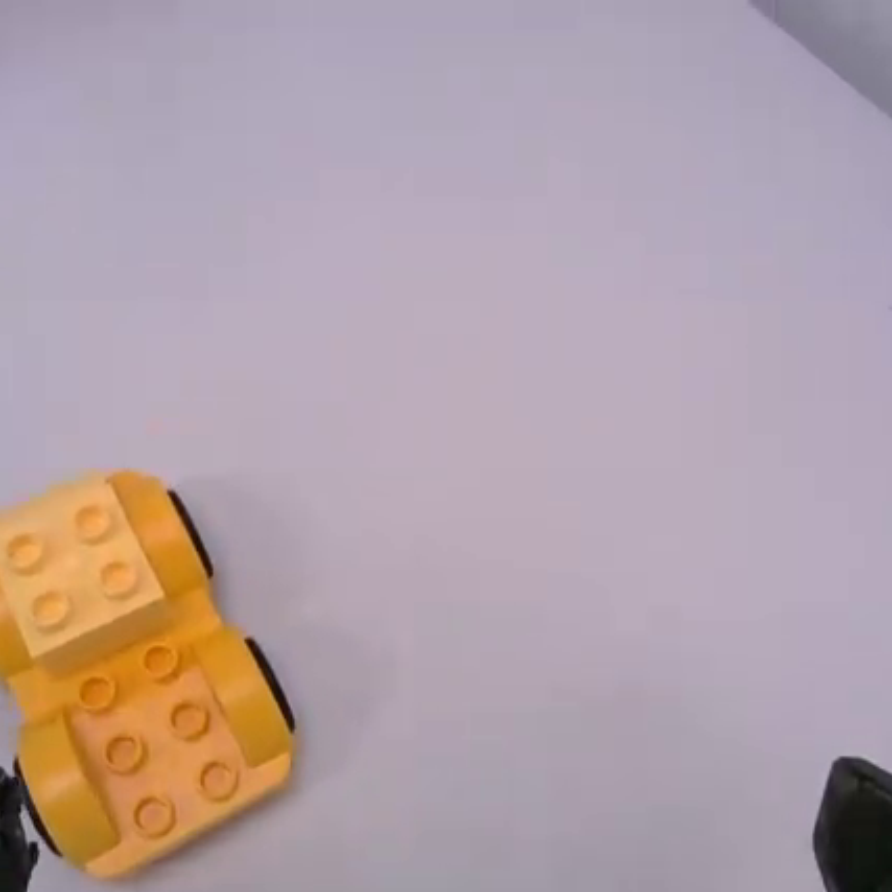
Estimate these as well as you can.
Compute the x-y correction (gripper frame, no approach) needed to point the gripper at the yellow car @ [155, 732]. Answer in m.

Left 0.062 metres and down 0.057 metres.

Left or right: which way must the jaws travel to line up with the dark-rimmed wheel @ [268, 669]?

Left.

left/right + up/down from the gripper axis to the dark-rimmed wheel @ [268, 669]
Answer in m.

Left 0.037 metres and down 0.048 metres.

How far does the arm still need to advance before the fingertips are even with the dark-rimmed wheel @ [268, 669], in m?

Approximately 0.091 metres.

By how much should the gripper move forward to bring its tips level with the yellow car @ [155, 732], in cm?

Approximately 7.9 centimetres.

